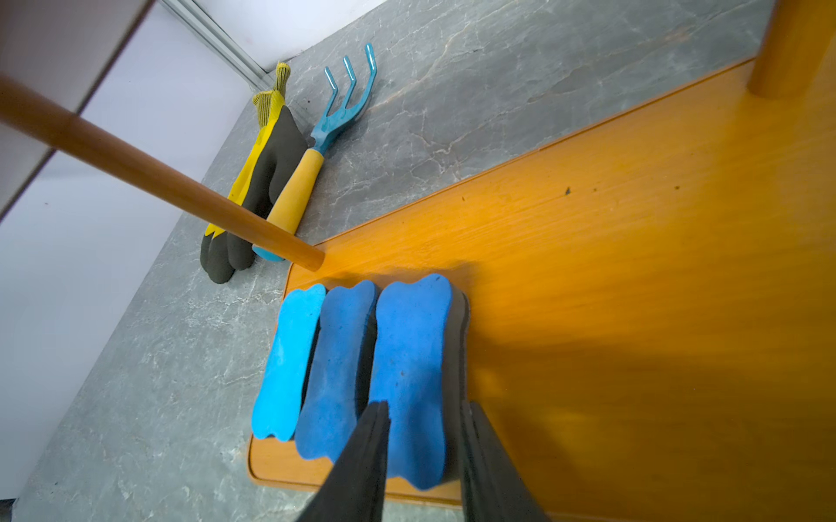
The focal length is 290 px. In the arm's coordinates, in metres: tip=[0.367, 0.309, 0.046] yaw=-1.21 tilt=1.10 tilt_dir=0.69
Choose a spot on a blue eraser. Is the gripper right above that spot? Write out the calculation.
Blue eraser: at (416, 375)
Going straight down, the gripper lands at: (425, 421)
Error right in the picture ~ -0.002 m
Error up in the picture ~ 0.014 m
Picture right, in the arm's axes = (cos(yaw), sin(yaw)) = (cos(-1.21), sin(-1.21)) = (0.353, -0.936)
Picture up, in the arm's axes = (-sin(yaw), cos(yaw)) = (0.936, 0.353)
Move = error right * picture right + error up * picture up = -0.002 * (0.353, -0.936) + 0.014 * (0.936, 0.353) = (0.012, 0.007) m
New position = tip + move = (0.367, 0.309) + (0.012, 0.007) = (0.379, 0.316) m
Length of the move = sqrt(0.012**2 + 0.007**2) = 0.014 m
Lined up (within 0.02 m)? 0.014 < 0.02, so yes
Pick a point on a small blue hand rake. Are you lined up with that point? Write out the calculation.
Small blue hand rake: at (344, 99)
Going straight down, the gripper lands at: (425, 421)
Error right in the picture ~ -0.112 m
Error up in the picture ~ 0.282 m
Picture right, in the arm's axes = (cos(yaw), sin(yaw)) = (cos(-1.21), sin(-1.21)) = (0.353, -0.936)
Picture up, in the arm's axes = (-sin(yaw), cos(yaw)) = (0.936, 0.353)
Move = error right * picture right + error up * picture up = -0.112 * (0.353, -0.936) + 0.282 * (0.936, 0.353) = (0.224, 0.204) m
New position = tip + move = (0.367, 0.309) + (0.224, 0.204) = (0.591, 0.513) m
Length of the move = sqrt(0.224**2 + 0.204**2) = 0.303 m
Lined up (within 0.02 m)? 0.303 >= 0.02, so no
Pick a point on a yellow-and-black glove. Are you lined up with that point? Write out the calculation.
Yellow-and-black glove: at (266, 180)
Going straight down, the gripper lands at: (425, 421)
Error right in the picture ~ -0.180 m
Error up in the picture ~ 0.194 m
Picture right, in the arm's axes = (cos(yaw), sin(yaw)) = (cos(-1.21), sin(-1.21)) = (0.353, -0.936)
Picture up, in the arm's axes = (-sin(yaw), cos(yaw)) = (0.936, 0.353)
Move = error right * picture right + error up * picture up = -0.180 * (0.353, -0.936) + 0.194 * (0.936, 0.353) = (0.118, 0.237) m
New position = tip + move = (0.367, 0.309) + (0.118, 0.237) = (0.485, 0.546) m
Length of the move = sqrt(0.118**2 + 0.237**2) = 0.265 m
Lined up (within 0.02 m)? 0.265 >= 0.02, so no
